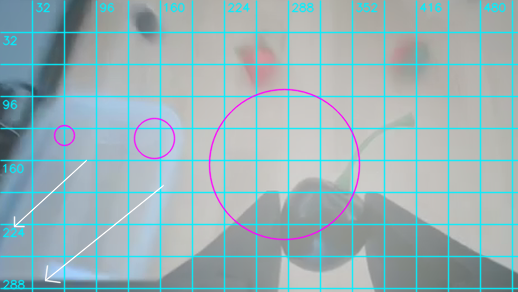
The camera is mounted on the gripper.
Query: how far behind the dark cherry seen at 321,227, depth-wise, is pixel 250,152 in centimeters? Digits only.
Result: 23.5
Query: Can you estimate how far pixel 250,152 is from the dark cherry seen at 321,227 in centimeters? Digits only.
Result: 23.7
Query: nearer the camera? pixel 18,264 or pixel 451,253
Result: pixel 451,253
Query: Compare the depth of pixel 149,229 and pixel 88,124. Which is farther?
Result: pixel 88,124
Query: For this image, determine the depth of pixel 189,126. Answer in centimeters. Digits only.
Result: 34.7
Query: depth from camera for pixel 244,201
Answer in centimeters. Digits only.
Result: 30.6
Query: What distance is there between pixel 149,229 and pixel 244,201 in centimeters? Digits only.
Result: 8.2
